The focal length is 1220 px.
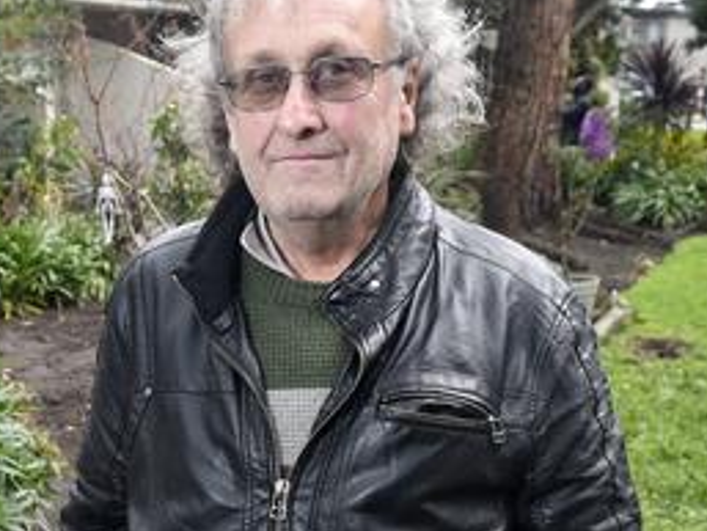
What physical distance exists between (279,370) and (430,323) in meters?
0.24

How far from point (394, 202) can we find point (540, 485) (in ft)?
1.57

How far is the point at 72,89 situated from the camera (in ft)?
50.5

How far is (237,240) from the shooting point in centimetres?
197

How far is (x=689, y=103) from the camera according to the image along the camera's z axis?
2485 cm

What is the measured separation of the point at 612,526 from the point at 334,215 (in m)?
0.59

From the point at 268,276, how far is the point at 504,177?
38.3 ft

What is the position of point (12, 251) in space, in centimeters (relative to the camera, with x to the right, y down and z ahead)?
(-273, -12, 959)

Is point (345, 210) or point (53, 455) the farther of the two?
point (53, 455)

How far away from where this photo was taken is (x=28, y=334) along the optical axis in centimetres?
874

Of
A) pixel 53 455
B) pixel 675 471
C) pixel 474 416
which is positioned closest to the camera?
pixel 474 416

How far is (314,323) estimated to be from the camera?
1880 mm

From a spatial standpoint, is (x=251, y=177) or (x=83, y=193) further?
(x=83, y=193)

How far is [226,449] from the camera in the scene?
5.86ft

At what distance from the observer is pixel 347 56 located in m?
1.82

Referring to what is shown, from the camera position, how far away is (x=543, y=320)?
1.80 metres

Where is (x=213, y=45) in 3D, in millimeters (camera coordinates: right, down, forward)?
(-229, -357, 1998)

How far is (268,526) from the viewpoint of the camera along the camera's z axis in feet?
5.63

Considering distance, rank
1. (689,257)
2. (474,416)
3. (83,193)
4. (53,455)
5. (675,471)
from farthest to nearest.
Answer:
(689,257), (83,193), (675,471), (53,455), (474,416)

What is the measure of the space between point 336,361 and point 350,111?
368 mm

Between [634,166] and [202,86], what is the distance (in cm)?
1679

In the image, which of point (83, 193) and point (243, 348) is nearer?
point (243, 348)

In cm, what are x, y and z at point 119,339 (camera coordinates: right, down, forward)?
(-39, 12, 204)
